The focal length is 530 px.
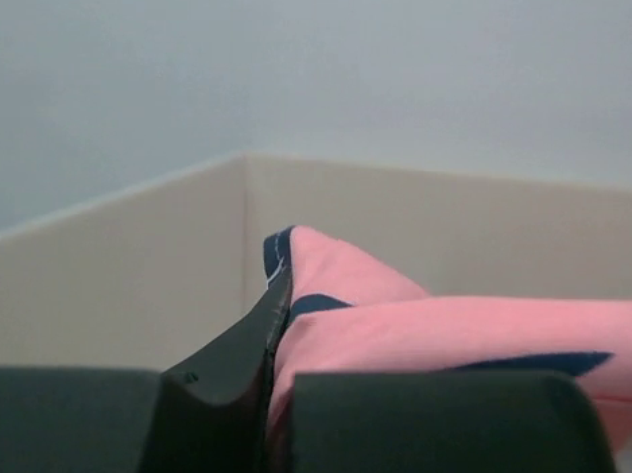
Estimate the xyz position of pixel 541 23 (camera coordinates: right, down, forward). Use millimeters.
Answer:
(230, -219, 526)

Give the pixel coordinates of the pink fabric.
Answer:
(425, 322)

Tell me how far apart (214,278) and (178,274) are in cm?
7.4

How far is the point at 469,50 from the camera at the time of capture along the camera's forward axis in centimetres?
55.0

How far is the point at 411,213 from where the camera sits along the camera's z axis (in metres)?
0.599

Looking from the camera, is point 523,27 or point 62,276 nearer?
point 62,276

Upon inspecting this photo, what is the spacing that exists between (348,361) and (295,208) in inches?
21.88

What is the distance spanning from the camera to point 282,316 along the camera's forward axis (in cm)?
10.8

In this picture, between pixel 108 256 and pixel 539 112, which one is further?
pixel 539 112

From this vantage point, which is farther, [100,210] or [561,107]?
[561,107]

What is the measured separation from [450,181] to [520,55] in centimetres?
14.8

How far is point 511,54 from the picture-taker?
0.541 metres

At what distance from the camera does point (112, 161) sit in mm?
689

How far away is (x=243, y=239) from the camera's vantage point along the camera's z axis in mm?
660

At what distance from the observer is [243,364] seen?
0.269ft

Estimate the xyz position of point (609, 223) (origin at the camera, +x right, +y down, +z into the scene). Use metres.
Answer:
(0.307, -0.014, 0.546)

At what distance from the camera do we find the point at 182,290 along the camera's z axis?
0.544m

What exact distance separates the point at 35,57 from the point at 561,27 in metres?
0.638
